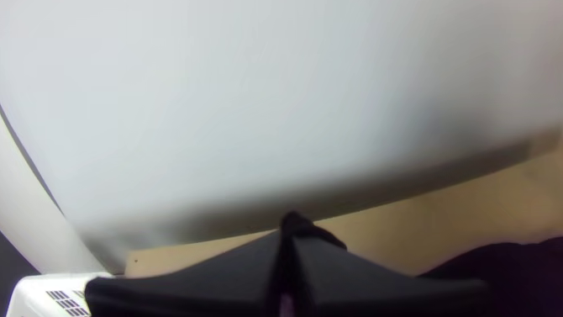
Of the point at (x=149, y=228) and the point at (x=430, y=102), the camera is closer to the point at (x=430, y=102).
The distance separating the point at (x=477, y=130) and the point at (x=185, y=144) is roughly 30in.
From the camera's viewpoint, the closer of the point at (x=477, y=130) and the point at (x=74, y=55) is the point at (x=74, y=55).
